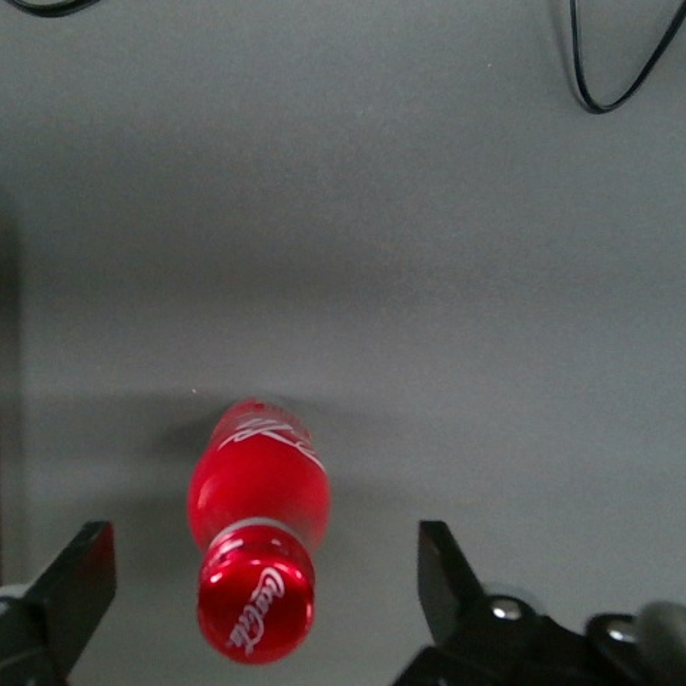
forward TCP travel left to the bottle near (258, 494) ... 0.008 m
